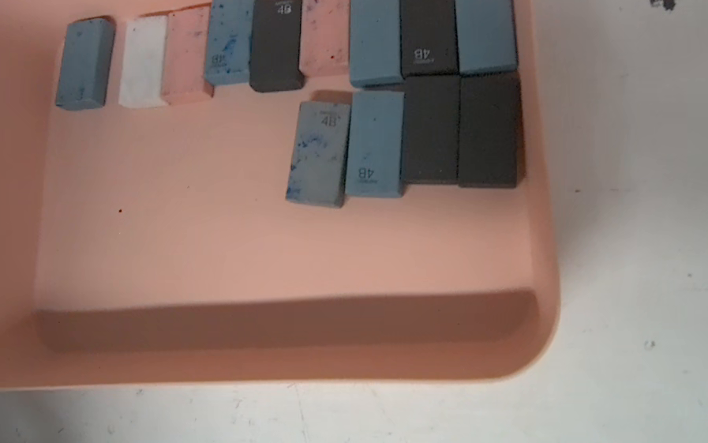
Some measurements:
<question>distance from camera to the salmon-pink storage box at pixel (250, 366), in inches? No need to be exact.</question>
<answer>9</answer>
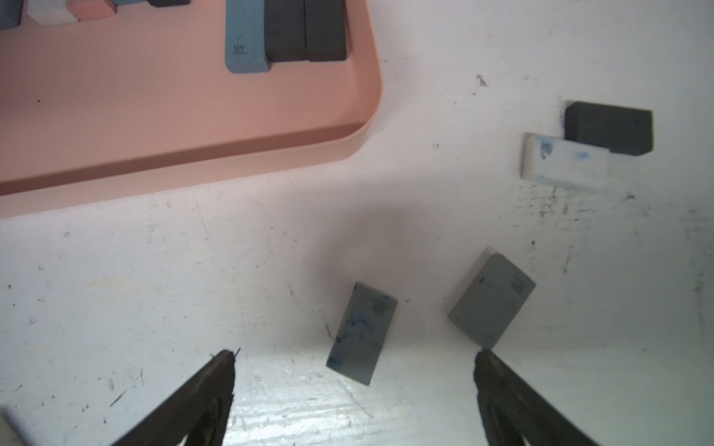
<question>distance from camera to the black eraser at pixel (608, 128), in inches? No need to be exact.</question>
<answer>6</answer>
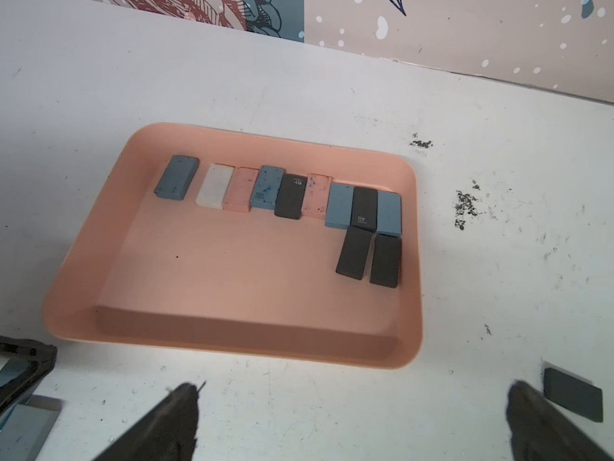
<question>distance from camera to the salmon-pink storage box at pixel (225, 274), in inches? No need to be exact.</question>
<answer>11</answer>
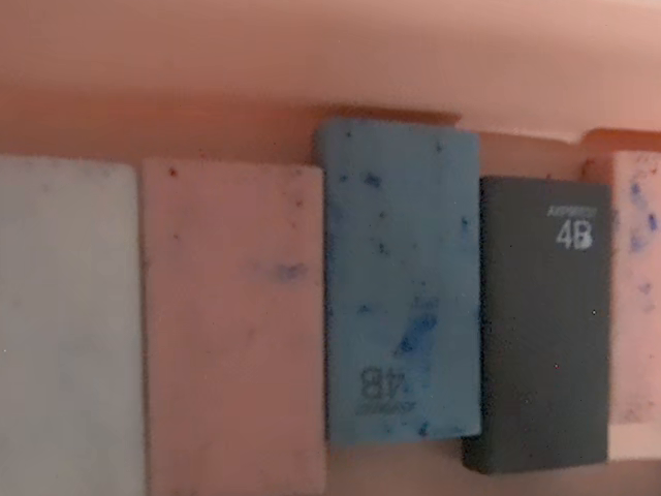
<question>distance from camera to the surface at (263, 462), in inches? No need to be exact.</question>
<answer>4</answer>
